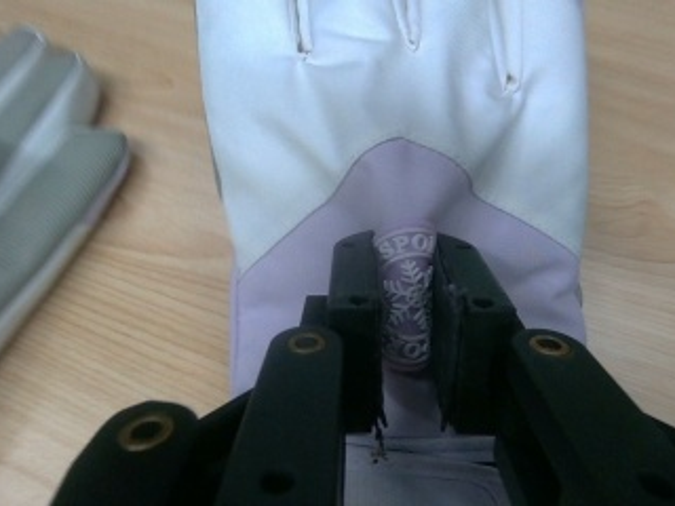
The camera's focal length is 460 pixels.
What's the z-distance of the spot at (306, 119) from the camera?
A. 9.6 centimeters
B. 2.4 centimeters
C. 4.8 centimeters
A.
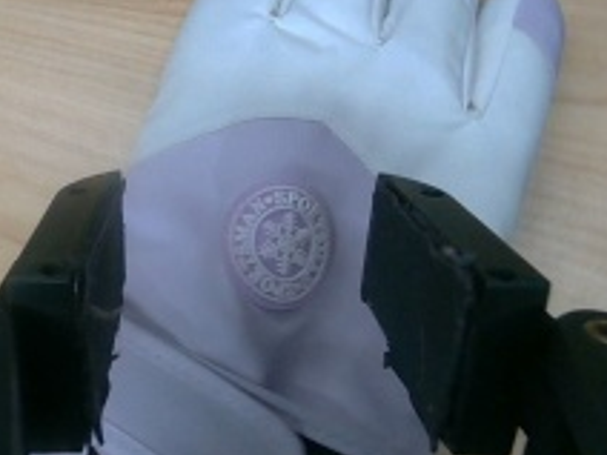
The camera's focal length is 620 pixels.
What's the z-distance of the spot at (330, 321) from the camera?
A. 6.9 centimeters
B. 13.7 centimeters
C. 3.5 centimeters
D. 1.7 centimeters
B.
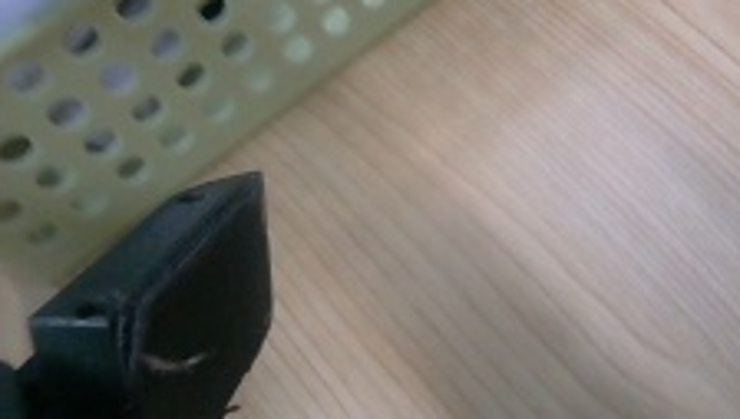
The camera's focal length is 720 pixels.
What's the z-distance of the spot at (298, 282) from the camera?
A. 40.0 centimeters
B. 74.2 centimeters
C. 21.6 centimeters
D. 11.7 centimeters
C.
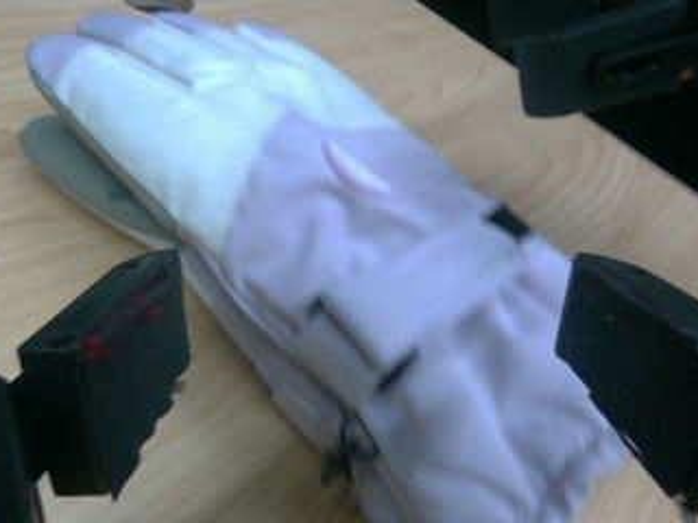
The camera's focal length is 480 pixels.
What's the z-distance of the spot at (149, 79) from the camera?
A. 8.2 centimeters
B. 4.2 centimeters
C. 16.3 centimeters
C.
